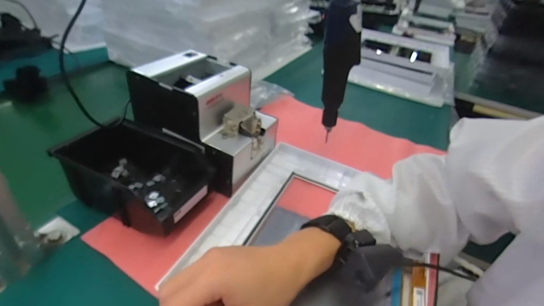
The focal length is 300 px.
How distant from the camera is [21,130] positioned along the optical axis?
605mm

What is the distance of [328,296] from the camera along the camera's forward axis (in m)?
0.308

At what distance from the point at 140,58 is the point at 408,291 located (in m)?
0.705

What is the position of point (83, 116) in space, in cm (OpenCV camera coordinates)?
(-41.0, -7.9, 65.8)

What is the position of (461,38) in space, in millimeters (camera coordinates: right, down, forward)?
(839, -507, 1336)

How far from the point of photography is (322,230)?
0.995 feet

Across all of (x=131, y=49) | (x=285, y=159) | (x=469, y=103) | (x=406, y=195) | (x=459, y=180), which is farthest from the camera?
(x=469, y=103)

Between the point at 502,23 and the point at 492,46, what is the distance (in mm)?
63

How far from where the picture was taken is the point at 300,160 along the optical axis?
1.627 feet

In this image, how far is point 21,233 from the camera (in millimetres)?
295

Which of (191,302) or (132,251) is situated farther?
(132,251)

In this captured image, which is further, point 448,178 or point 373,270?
point 448,178

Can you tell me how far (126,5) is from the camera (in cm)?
64.3

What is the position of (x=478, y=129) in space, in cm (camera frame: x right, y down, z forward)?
(22.2, -2.5, 32.5)

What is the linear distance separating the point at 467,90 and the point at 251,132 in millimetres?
798

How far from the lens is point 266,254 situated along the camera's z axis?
0.902 feet

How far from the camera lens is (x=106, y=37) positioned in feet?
2.361

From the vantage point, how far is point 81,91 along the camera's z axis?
64.9cm

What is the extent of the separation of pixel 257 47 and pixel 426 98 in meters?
0.433

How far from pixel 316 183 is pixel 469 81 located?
27.95 inches

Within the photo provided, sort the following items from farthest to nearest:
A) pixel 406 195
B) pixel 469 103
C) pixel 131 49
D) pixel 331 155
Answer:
pixel 469 103
pixel 131 49
pixel 331 155
pixel 406 195

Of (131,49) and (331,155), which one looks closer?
(331,155)

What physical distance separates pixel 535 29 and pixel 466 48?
676 millimetres
